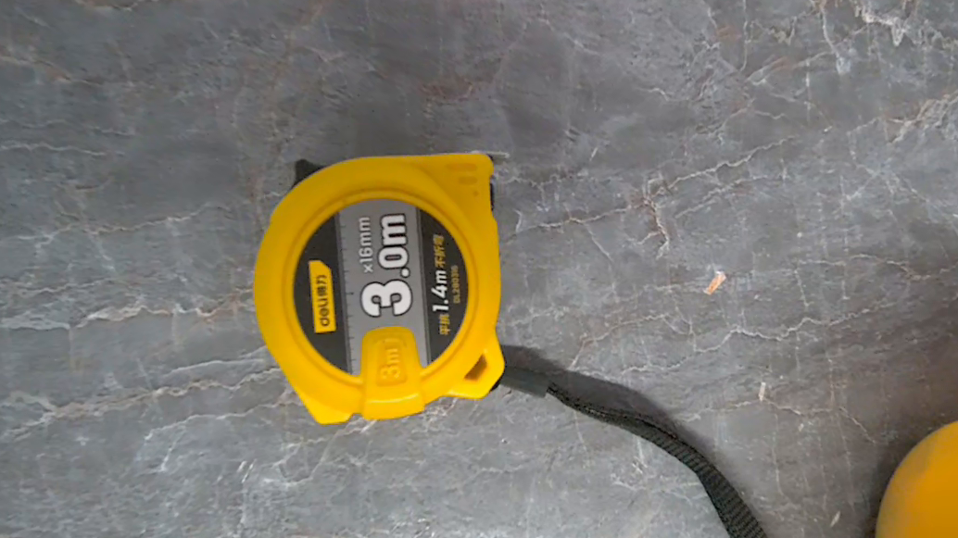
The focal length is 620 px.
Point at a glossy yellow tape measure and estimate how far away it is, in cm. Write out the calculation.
Pixel: (379, 248)
Edge pixels: (255, 296), (499, 280)
Size in pixels = sqrt((499 - 255)**2 + (296 - 280)**2) = 245 px
Real size ~ 5.6 cm
Distance from the camera = focal length * real size / size in pixels = 620 * 5.6 / 245 = 14.2 cm
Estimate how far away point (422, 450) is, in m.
0.183
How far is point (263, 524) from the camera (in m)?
0.173
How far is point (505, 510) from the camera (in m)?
0.190
